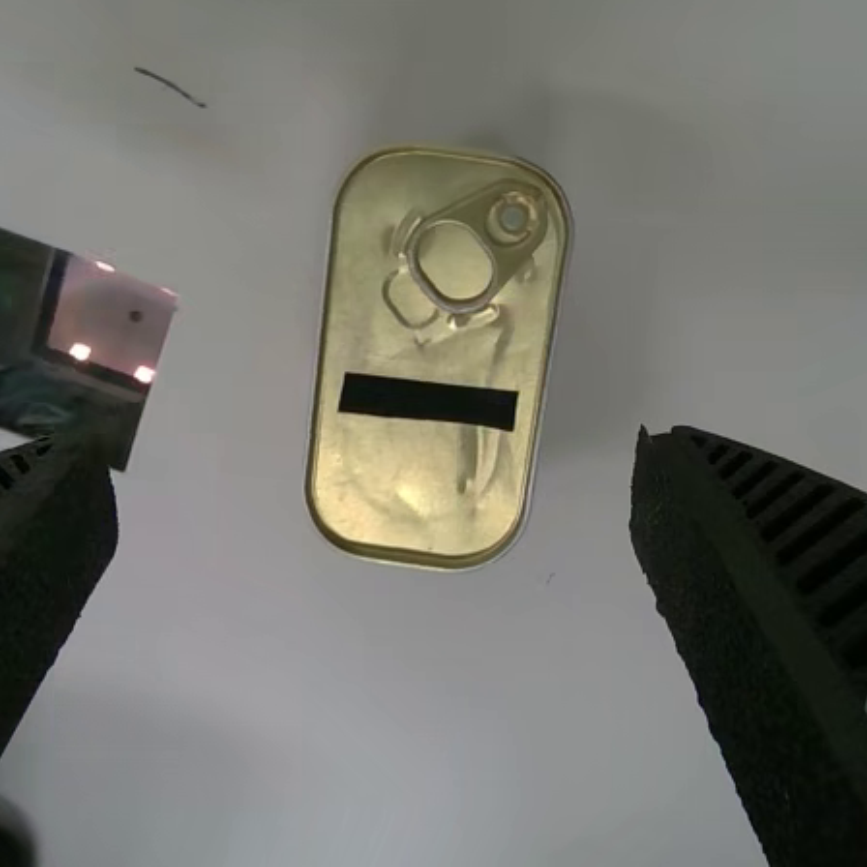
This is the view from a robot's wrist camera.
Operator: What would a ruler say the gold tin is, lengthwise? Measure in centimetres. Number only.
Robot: 9.9
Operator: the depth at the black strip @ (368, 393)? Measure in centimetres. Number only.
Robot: 18.3
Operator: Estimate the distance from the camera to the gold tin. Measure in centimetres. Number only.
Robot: 17.7
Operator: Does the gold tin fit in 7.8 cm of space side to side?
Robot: yes
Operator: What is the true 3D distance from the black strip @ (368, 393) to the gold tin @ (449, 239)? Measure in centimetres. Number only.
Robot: 4.1
